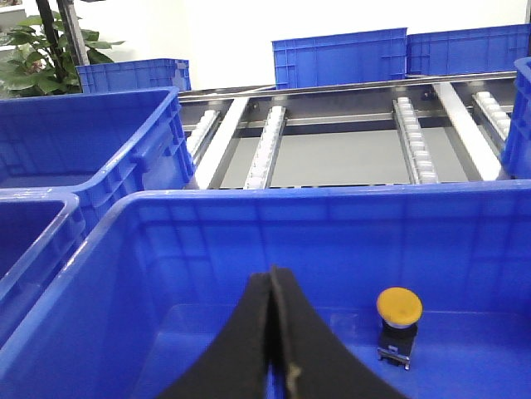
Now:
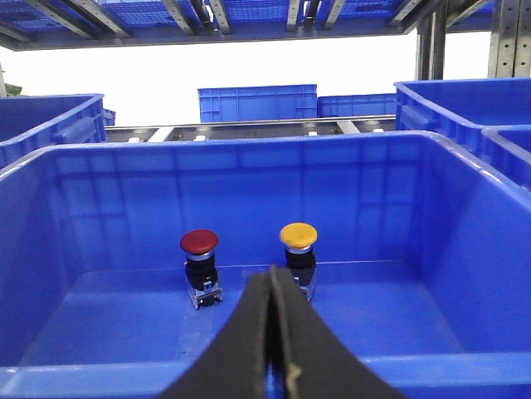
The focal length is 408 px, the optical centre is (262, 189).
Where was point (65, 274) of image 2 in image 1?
[154, 313]
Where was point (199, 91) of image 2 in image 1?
[273, 43]
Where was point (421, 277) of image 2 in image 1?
out of view
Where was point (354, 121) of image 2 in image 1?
[454, 83]
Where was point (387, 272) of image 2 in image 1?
[499, 330]
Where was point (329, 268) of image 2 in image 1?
[430, 321]
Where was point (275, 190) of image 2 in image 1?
[371, 242]
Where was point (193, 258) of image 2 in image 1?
hidden
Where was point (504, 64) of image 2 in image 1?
out of view
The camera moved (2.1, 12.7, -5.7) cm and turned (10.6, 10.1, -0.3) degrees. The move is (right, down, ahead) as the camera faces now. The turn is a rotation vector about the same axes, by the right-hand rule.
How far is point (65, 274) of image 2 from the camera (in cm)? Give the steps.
In image 1: (154, 313)
Lens distortion: small
Without the rotation = (154, 313) rotated by (-10.6, -10.1, 0.3) degrees = (58, 413)
Disparity in y = 413 - 274 = 139 px
Pixels from centre = 413 - 189 = 224 px
Depth = (focal length · move down - pixels from centre · move ahead) / disparity = (408 · 12.7 - 224 · (-5.7)) / 139 = (5181.6 - (-1276.8)) / 139 = 6458.4 / 139 = 46.5 cm
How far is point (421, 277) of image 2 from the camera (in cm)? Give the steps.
In image 1: out of view, so can't triangulate
Estimated depth ≈ 46.3 cm
